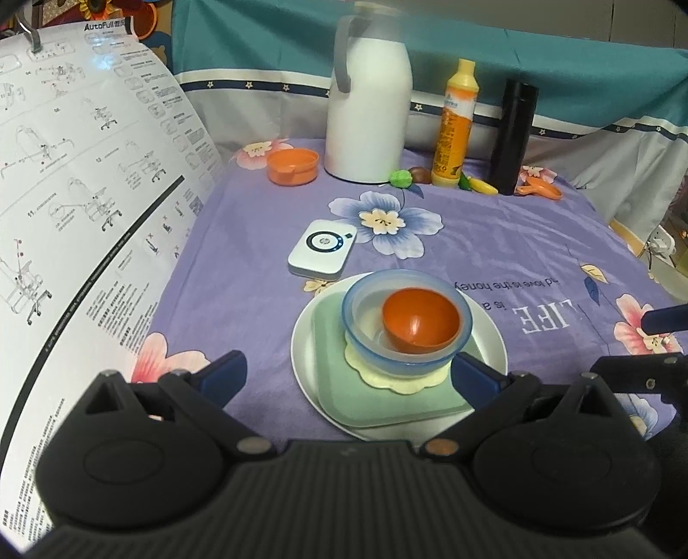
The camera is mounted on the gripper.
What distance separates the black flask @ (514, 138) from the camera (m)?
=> Around 0.504 m
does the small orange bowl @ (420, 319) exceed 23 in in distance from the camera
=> No
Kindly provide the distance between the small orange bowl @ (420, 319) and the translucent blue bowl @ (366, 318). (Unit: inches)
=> Around 2.1 in
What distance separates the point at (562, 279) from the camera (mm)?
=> Around 379 mm
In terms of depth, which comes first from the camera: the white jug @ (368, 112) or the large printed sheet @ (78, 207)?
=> The large printed sheet
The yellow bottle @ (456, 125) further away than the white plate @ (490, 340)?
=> Yes
